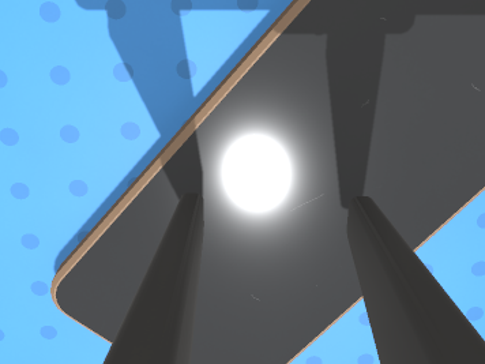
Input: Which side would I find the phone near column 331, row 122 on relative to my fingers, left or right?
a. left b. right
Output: b
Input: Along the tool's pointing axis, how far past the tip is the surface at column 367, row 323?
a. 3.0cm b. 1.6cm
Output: b
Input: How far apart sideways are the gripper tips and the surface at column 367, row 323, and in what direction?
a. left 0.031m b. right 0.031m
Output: b
